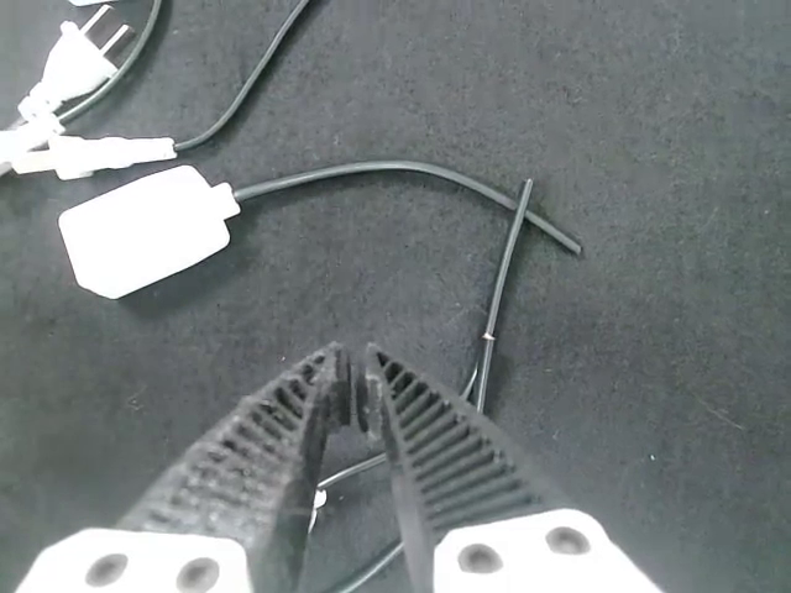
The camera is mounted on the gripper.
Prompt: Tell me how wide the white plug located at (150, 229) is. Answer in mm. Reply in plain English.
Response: The breadth of the white plug located at (150, 229) is about 33mm.

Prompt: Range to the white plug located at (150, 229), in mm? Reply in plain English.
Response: The white plug located at (150, 229) is at a depth of 186mm.

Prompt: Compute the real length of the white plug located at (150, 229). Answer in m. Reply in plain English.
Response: From one end to the other, the white plug located at (150, 229) is roughly 0.06m.

